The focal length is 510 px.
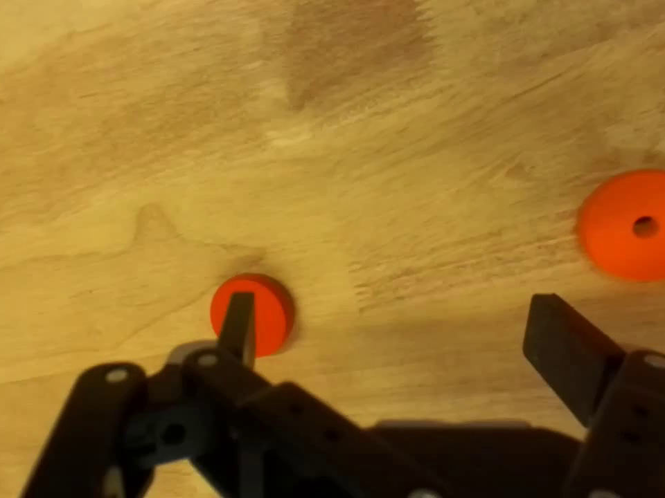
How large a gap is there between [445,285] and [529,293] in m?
0.030

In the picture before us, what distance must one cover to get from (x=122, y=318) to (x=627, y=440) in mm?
216

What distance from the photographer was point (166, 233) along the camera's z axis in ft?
0.739

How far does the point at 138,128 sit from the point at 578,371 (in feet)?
0.621

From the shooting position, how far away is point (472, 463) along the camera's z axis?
0.088 metres

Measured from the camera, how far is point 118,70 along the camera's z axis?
0.702 feet

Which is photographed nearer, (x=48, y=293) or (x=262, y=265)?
(x=262, y=265)

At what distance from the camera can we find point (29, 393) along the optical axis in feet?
0.880

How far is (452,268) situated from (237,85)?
4.40 inches

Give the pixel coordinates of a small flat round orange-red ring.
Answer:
(271, 314)

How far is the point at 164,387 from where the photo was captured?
110 millimetres

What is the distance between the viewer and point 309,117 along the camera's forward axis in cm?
19.9

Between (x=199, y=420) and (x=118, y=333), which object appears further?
(x=118, y=333)

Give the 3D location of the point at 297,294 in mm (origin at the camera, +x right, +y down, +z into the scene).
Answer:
(-15, 19, 216)

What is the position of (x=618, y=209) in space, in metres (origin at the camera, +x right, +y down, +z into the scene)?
(0.092, -0.013, 0.172)

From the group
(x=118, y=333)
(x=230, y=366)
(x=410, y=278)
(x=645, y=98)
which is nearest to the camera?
(x=230, y=366)

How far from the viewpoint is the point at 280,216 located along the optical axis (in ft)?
0.690

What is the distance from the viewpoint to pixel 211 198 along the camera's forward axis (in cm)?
21.6
